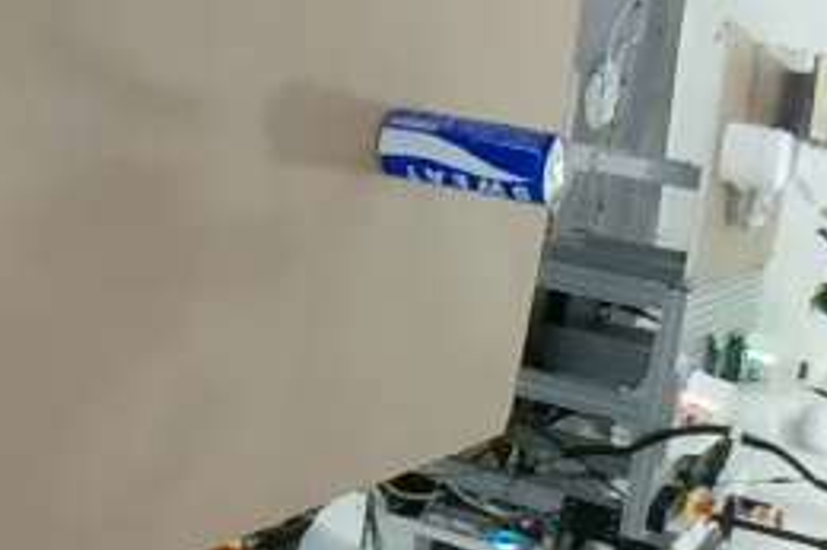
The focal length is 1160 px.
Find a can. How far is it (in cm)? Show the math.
Pixel: (450, 151)
Edges: (379, 139), (564, 172)
Apparent size = √((564 - 379)² + (172 - 139)²) = 188 px
Physical size ≈ 13.3 cm
Distance = focal length · physical size / apparent size = 1160 · 13.3 / 188 = 82.1 cm
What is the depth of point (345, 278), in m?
0.82
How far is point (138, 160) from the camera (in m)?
0.60
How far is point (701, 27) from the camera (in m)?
4.21
